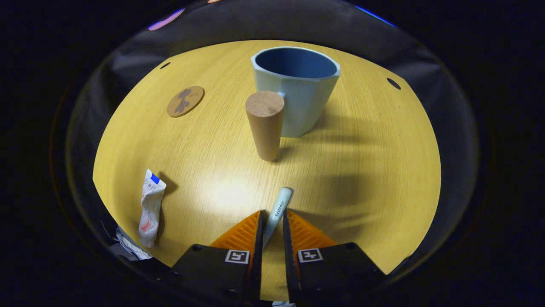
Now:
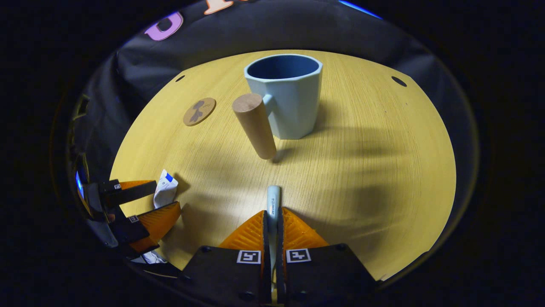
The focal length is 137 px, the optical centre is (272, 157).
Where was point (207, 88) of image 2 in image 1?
[194, 76]
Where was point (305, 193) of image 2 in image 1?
[305, 193]
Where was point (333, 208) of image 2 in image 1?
[329, 206]
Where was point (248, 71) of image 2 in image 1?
[258, 63]
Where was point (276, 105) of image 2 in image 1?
[287, 104]
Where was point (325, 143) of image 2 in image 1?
[325, 143]
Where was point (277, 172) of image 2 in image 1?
[276, 171]
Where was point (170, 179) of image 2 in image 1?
[156, 180]
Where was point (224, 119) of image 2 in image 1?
[214, 111]
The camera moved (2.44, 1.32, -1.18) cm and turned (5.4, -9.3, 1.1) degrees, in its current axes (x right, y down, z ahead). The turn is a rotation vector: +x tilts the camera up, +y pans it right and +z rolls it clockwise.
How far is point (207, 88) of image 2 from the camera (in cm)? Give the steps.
Same point in image 1: (194, 76)
Lens distortion: too large to triangulate
Estimated depth ≈ 29.0 cm
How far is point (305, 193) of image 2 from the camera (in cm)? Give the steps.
Same point in image 1: (305, 193)
Lens distortion: too large to triangulate
Estimated depth ≈ 14.6 cm
